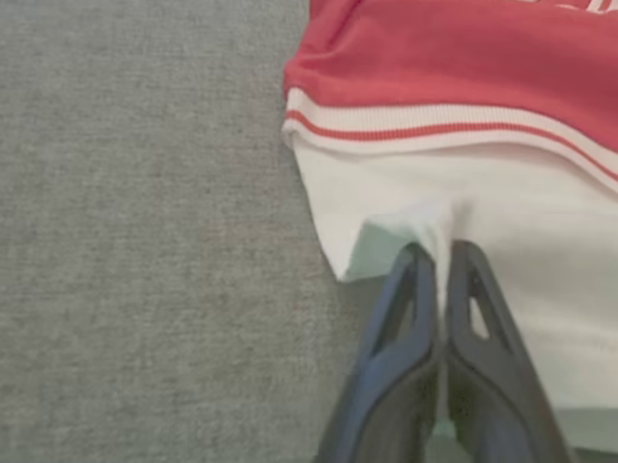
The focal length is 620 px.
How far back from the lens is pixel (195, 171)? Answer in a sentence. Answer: Relative to the camera, pixel (195, 171) sits at a depth of 6.4 inches.
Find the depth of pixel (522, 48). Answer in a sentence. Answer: Seen from the camera, pixel (522, 48) lies at a depth of 7.0 inches.
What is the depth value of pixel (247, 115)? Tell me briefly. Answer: The depth of pixel (247, 115) is 7.0 inches.
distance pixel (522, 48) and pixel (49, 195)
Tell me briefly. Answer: Straight-line distance, pixel (522, 48) to pixel (49, 195): 5.2 inches.
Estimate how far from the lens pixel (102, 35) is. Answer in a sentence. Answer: Relative to the camera, pixel (102, 35) sits at a depth of 7.8 inches.
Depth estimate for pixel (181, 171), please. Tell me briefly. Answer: Measured from the camera, pixel (181, 171) is 6.4 inches away.
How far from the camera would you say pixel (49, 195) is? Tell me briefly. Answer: The camera sees pixel (49, 195) at a depth of 6.0 inches.
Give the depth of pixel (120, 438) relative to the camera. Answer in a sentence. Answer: As far as I can tell, pixel (120, 438) is 4.7 inches from the camera.
